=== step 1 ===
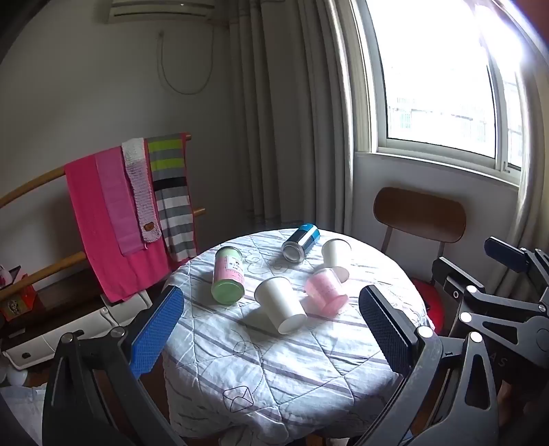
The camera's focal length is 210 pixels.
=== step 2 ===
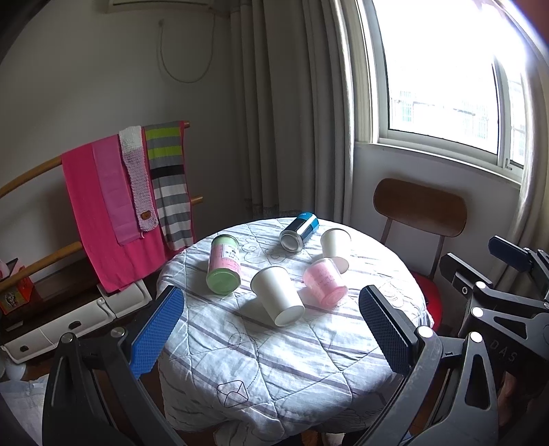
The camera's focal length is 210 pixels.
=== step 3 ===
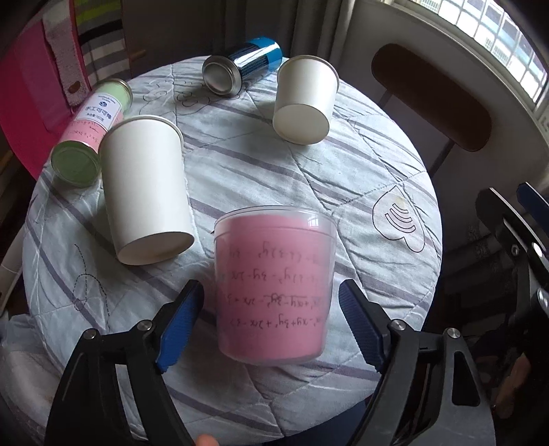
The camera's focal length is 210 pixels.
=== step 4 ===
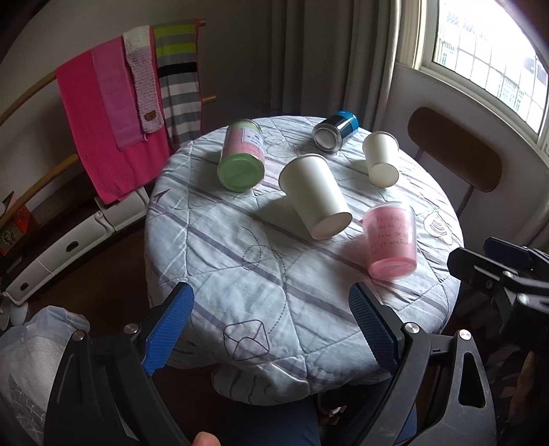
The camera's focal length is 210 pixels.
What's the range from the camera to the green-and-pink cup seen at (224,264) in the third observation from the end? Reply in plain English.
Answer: The depth of the green-and-pink cup seen at (224,264) in the third observation from the end is 37.3 cm.
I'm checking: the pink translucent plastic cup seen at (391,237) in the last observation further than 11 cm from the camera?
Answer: yes
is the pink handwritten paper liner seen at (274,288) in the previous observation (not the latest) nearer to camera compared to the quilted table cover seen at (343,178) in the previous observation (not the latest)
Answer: yes
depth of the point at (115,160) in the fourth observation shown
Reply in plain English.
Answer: The point at (115,160) in the fourth observation shown has a depth from the camera of 77.8 cm.
